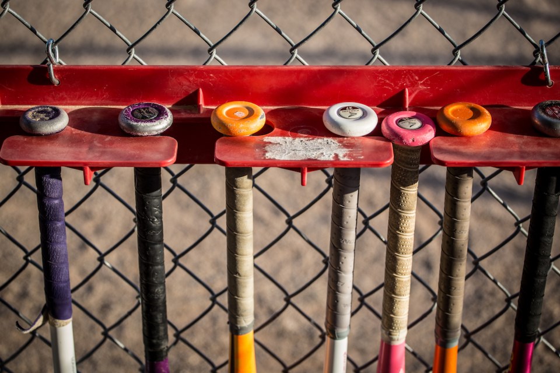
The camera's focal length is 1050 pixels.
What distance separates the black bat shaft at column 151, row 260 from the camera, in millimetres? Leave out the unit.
976
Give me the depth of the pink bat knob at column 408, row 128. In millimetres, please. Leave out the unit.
934
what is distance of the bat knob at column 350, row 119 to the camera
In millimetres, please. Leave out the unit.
936
